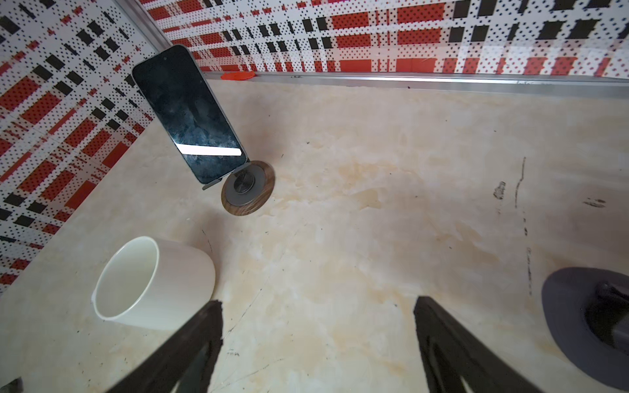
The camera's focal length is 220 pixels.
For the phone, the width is 0.071 meters.
